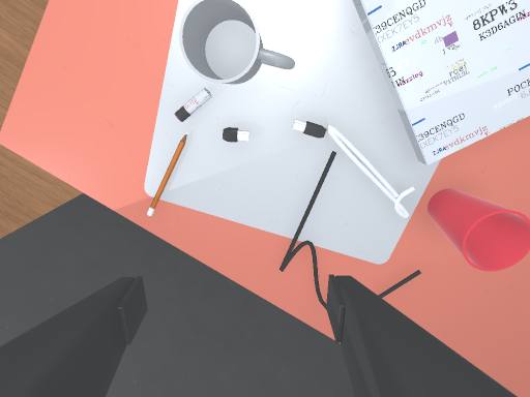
* **the mug at (225, 42) vert. offset from the tool axis, wrist cam:** Up by 0.121m.
* **Camera frame vertical offset sign from the tool axis for pixel (522, 123):** Up.
* **fingertip line-up move for the plug at (235, 134):** Left by 0.023m / up by 0.016m.
* **the mug at (225, 42) left-right relation to gripper:** Left.
* **fingertip line-up move for the battery at (193, 104):** Left by 0.074m / up by 0.052m.
